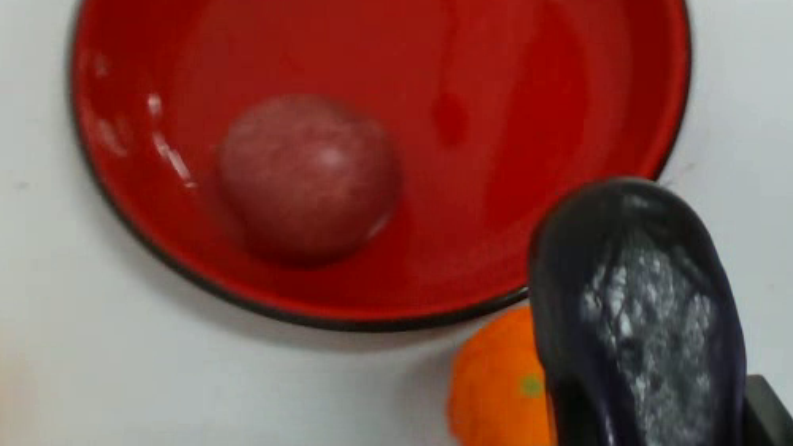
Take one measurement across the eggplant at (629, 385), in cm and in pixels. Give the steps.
Actual size ≈ 3.7 cm
Opposite edges: (550, 396), (746, 371)
Size in pixels = sqrt((746 - 550)^2 + (396 - 371)^2) = 198 px
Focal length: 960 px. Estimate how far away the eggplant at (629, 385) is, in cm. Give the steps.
Depth = focal length * actual size / size in pixels = 960 * 3.7 / 198 = 17.9 cm
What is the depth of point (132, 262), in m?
0.372
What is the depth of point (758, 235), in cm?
38.8
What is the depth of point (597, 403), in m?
0.173
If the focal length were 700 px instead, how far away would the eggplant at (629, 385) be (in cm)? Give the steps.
Depth = focal length * actual size / size in pixels = 700 * 3.7 / 198 = 13.1 cm
